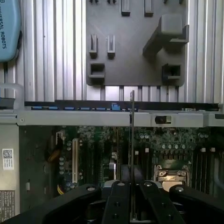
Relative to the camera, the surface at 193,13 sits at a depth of 38.8 cm.
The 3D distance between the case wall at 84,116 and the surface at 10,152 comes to 9.9 cm.
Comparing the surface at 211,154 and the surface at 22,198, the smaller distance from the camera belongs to the surface at 22,198.
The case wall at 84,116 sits 21.7 cm from the camera.
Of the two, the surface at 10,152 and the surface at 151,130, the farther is the surface at 151,130.
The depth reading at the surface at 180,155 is 37.2 cm.
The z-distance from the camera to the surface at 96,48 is 36.2 cm.
